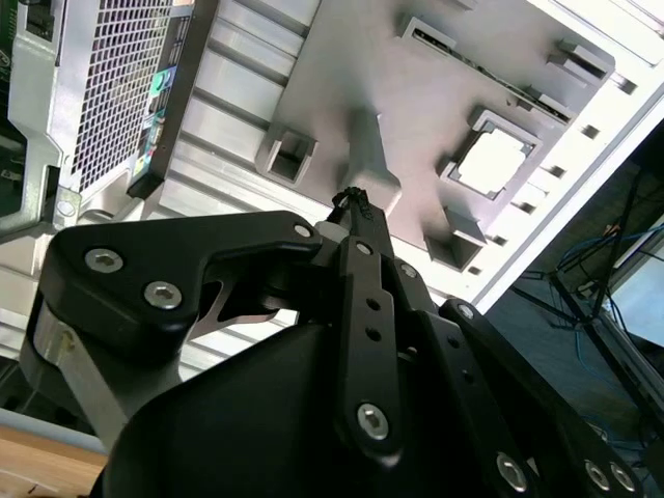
Q1. What is the depth value of the spot at pixel (x=447, y=25)? A rough figure will do.
A1. Around 296 mm

Q2. What is the depth value of the spot at pixel (x=365, y=105)? A rough figure will do.
A2. Around 329 mm

Q3. What is the depth value of the spot at pixel (x=570, y=265)? A rough figure will do.
A3. Around 1284 mm

Q4. What is the depth value of the spot at pixel (x=547, y=385)? A rough figure will do.
A4. Around 102 mm

